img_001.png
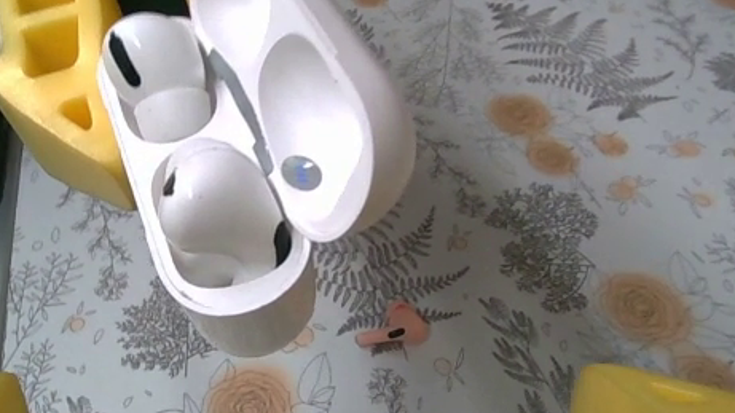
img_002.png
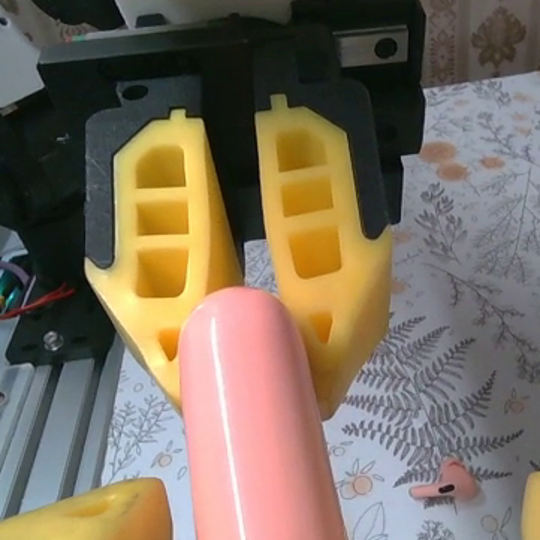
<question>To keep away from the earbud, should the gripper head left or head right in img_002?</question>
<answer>left</answer>
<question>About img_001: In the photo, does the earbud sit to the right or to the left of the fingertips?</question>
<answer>left</answer>
